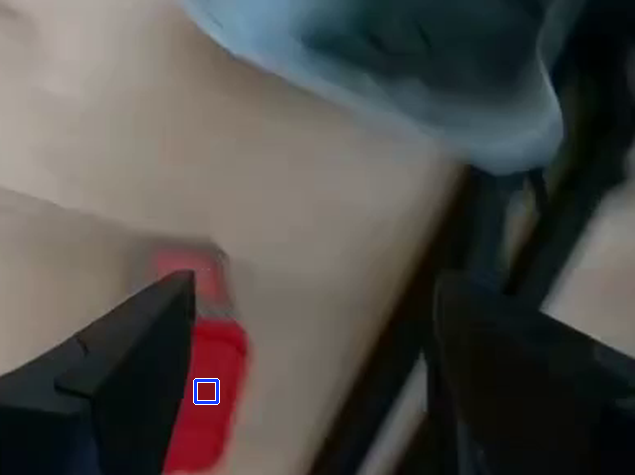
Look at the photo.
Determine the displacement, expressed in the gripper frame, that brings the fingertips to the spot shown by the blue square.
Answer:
0.031 meters to the left, 0.074 meters down and 0.055 meters forward from the fingertips.
